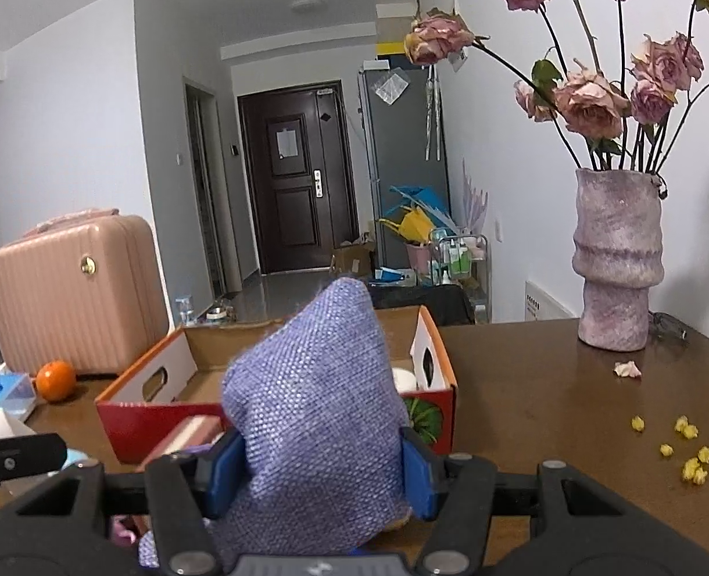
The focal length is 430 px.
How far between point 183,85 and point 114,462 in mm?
3657

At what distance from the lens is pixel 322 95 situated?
454.6 centimetres

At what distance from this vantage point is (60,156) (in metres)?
2.56

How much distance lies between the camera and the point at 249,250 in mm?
4737

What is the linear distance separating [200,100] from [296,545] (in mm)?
4410

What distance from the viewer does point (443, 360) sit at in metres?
0.39

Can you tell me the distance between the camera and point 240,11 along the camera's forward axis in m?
3.30

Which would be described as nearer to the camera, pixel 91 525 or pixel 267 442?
pixel 91 525

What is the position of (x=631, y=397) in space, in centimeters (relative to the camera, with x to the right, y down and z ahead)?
(31.3, 11.2, 40.1)

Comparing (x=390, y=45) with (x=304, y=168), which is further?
(x=304, y=168)

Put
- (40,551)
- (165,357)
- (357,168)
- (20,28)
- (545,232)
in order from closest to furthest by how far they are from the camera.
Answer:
(40,551), (165,357), (545,232), (20,28), (357,168)

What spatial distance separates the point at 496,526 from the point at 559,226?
1.14m

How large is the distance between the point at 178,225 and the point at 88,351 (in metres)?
2.77

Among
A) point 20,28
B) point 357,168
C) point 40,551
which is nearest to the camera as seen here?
point 40,551

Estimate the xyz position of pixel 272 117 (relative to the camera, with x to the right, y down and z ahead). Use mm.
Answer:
(-902, -1975, 4631)

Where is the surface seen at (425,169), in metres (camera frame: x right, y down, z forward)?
(0.514, -0.861, 3.029)

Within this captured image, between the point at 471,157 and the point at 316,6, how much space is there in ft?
8.18

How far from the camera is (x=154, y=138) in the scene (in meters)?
2.73

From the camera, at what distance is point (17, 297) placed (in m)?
0.54

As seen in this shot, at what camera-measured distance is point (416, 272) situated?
2934mm

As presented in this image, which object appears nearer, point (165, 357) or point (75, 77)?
point (165, 357)

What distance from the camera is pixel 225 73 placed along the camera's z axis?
435.7 centimetres

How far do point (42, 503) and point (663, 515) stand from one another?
0.37 m
